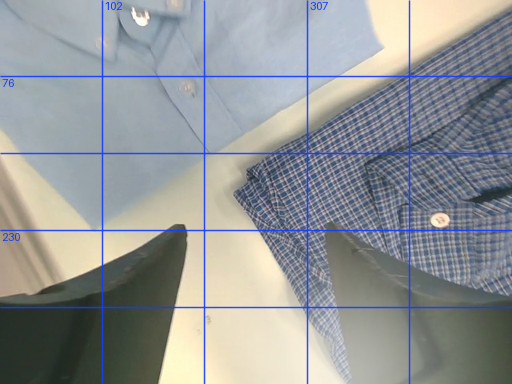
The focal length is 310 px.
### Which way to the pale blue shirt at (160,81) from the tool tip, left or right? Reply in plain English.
That's left.

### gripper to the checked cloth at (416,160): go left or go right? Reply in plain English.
I'm going with right.

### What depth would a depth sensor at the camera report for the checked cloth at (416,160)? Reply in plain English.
Maybe 235 mm.

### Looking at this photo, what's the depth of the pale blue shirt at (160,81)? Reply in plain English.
It's 223 mm away.

